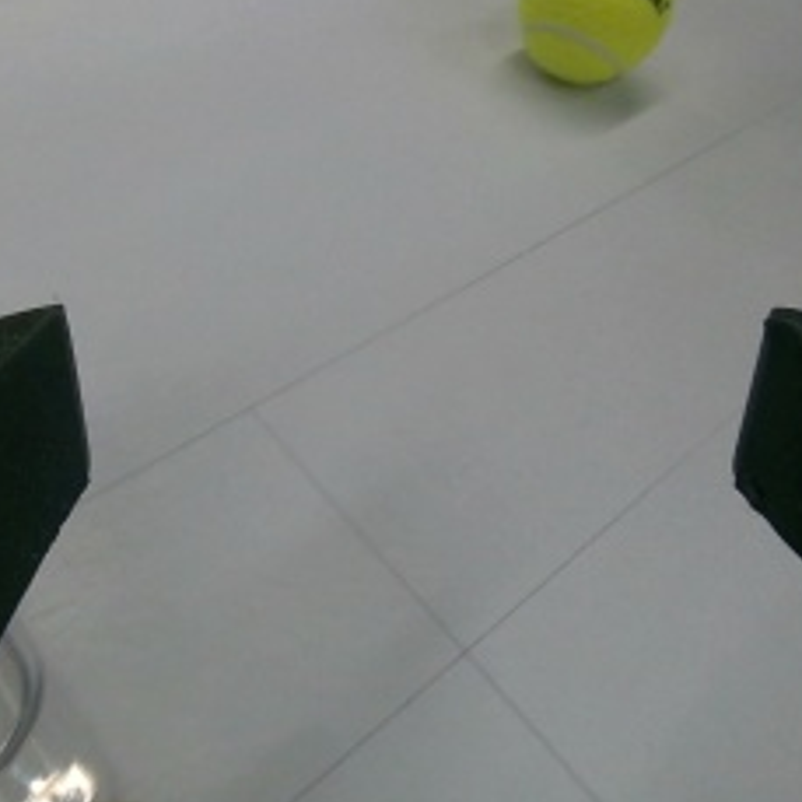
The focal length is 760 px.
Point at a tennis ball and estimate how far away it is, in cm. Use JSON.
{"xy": [593, 29], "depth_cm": 31.5}
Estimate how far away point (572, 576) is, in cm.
20.5
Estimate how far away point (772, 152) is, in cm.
34.4
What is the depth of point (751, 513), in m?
0.23
